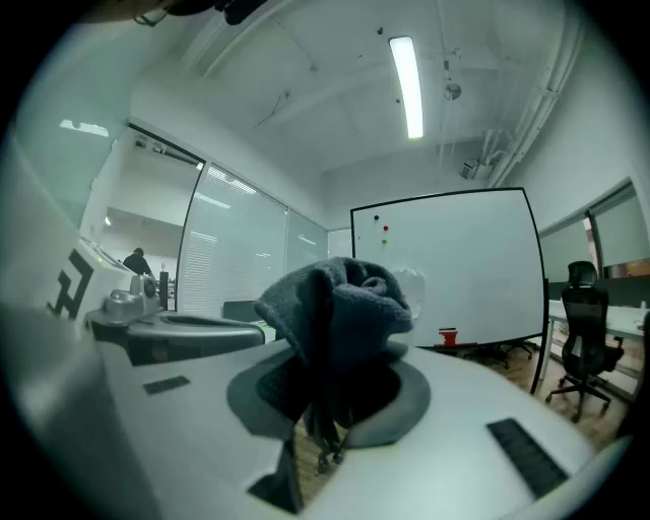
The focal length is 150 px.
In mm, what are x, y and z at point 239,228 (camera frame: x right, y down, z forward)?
(-1020, -355, 1540)

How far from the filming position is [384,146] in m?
2.461

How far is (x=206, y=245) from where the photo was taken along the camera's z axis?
1213 millimetres

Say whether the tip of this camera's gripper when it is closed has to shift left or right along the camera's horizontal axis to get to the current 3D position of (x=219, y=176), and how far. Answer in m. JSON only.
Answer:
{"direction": "left", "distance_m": 1.174}

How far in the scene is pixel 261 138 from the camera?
1.755 metres

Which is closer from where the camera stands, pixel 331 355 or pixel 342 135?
pixel 331 355

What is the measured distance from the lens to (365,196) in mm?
2985

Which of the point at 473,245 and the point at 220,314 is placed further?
the point at 220,314

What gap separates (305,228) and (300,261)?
615mm

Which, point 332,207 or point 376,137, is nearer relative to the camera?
point 376,137

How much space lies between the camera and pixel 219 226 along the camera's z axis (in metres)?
1.337

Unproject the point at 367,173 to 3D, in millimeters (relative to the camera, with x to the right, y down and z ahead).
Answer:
(767, -1834, 2939)

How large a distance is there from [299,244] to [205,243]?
1420mm

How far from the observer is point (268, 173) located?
75.04 inches

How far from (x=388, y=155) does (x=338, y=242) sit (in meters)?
2.130

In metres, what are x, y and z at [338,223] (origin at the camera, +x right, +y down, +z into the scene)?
(0.171, -0.775, 3.243)

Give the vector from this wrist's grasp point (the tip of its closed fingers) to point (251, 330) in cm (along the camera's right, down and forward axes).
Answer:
(-5.8, 0.5, 0.4)

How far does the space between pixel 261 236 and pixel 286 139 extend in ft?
6.036

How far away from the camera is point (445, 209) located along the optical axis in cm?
75.7

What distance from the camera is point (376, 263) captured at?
910 mm

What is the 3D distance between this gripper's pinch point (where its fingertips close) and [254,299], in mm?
1818

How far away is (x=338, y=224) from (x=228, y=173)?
2.284 meters

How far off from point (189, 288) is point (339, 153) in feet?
10.542

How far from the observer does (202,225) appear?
1178 mm

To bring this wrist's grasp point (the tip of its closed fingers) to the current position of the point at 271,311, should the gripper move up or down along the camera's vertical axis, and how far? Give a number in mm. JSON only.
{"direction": "up", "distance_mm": 31}

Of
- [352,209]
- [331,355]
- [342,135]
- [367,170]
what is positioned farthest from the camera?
[367,170]

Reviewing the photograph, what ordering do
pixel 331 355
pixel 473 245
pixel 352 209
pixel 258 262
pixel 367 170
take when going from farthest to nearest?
pixel 367 170, pixel 258 262, pixel 352 209, pixel 473 245, pixel 331 355
